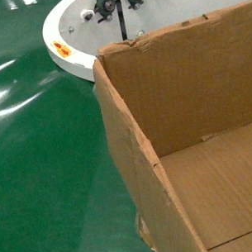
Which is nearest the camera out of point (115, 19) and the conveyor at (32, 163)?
the conveyor at (32, 163)

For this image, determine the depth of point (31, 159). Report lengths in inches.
21.2 in

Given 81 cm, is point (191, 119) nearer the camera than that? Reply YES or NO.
YES

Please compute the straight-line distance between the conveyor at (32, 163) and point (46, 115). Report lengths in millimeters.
119 mm

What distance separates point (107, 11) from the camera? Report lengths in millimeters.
974 mm

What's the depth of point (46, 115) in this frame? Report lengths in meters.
0.617 m

